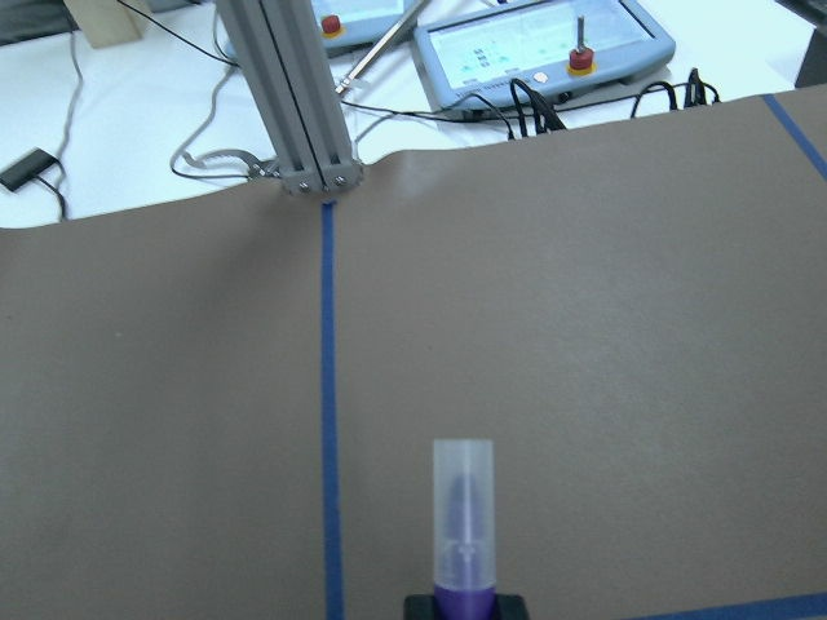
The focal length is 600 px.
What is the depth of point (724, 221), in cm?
44.7
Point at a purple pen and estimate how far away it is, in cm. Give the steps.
Position in the image: (463, 461)
Edge pixels: (434, 529), (494, 529)
Size in the image = 494 − 434 = 60 px
Real size ≈ 1.6 cm
Depth = focal length × real size ÷ size in the image = 600 × 1.6 ÷ 60 = 16.0 cm
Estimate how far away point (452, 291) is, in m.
0.45
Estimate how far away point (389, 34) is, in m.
0.85
